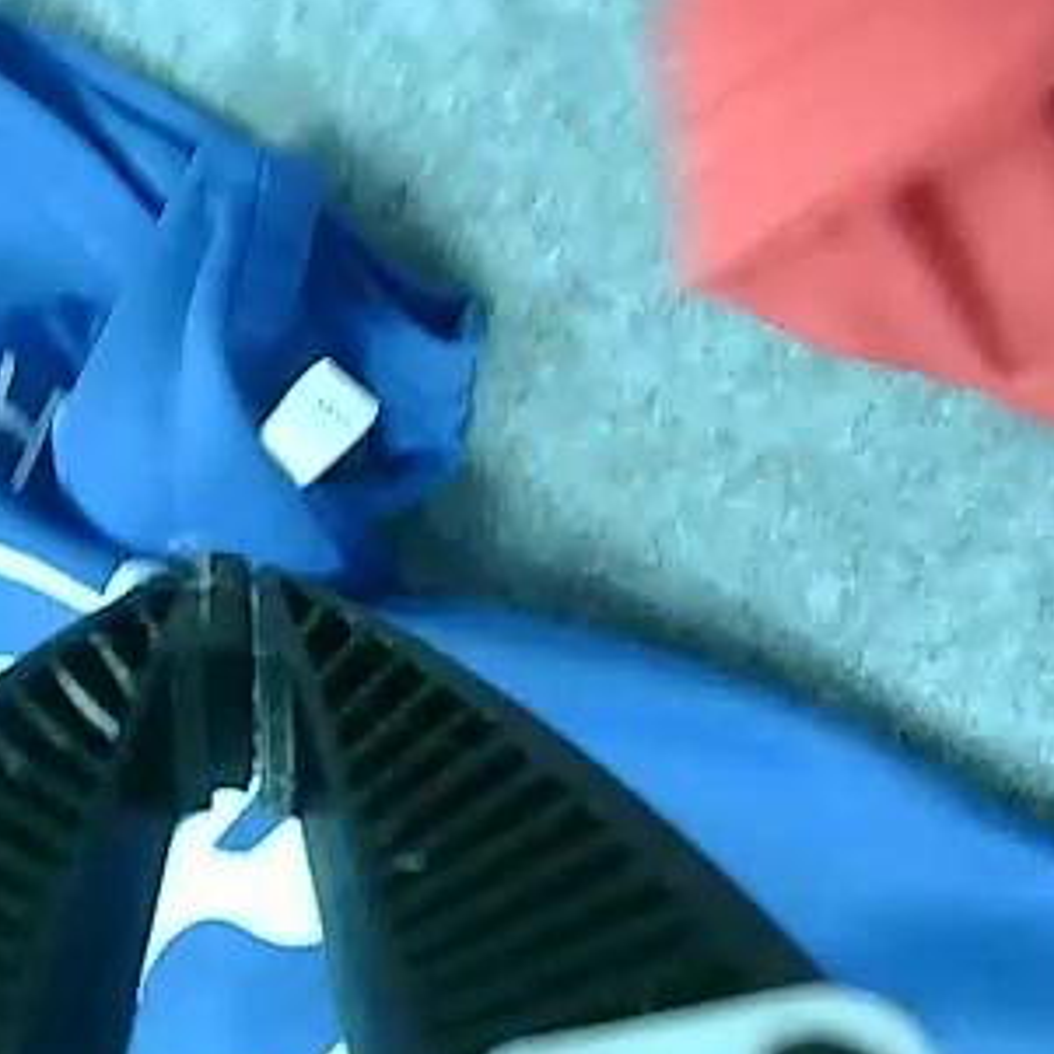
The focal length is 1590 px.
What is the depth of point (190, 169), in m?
0.258
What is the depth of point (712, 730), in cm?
25.5
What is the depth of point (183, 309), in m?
0.247
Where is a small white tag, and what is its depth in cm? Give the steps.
Pixel: (320, 425)
Opposite edges: (278, 462), (357, 383)
Size in pixels = √((357 − 278)² + (462 − 383)²) = 112 px
True size ≈ 1.7 cm
Distance = focal length × true size ÷ size in pixels = 1590 × 1.7 ÷ 112 = 24.1 cm
